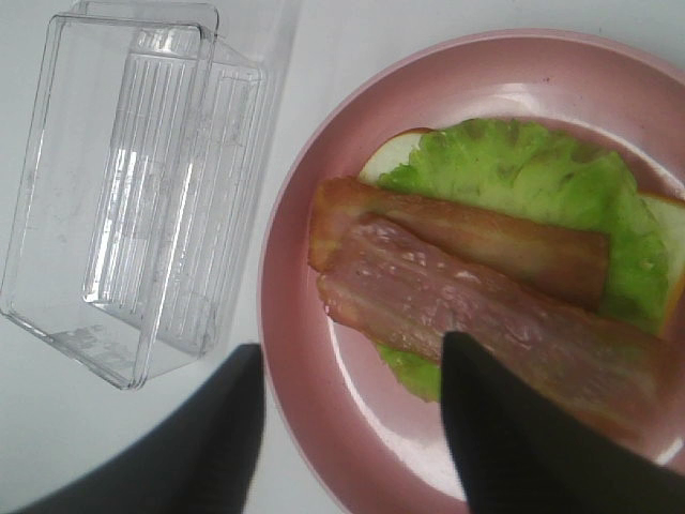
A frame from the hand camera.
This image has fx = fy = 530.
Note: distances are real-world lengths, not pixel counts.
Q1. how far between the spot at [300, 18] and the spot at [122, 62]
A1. 14.6 cm.

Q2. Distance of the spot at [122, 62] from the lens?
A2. 36.3 cm.

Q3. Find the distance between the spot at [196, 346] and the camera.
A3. 31.5 cm.

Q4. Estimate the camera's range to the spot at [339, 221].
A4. 23.4 cm.

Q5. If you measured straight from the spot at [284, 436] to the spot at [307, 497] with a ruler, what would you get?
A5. 3.1 cm.

